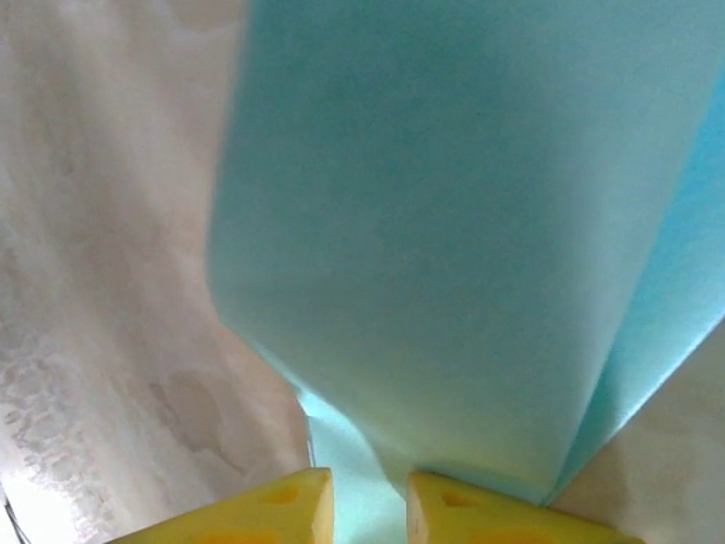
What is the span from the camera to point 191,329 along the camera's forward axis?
0.437ft

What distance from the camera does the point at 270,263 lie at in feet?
0.320

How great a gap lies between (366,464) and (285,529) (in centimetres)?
3.1

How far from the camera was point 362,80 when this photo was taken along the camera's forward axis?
70 millimetres

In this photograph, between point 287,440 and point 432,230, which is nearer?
point 432,230

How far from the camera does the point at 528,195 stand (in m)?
0.060

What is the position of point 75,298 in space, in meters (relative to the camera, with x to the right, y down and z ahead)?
(-0.099, 0.009, 0.190)

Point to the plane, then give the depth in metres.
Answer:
[487, 201], 0.063 metres

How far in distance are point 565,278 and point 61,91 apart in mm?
136

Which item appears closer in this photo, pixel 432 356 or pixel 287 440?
pixel 432 356

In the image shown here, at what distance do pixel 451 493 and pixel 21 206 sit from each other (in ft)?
0.623

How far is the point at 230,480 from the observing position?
0.147 metres

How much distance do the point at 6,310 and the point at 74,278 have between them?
0.129 m

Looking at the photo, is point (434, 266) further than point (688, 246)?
Yes

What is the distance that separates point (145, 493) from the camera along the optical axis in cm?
20.9

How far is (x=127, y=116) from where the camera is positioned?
0.121m

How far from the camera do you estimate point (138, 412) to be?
0.182 metres

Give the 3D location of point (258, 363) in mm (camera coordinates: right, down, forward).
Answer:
(-22, 19, 116)
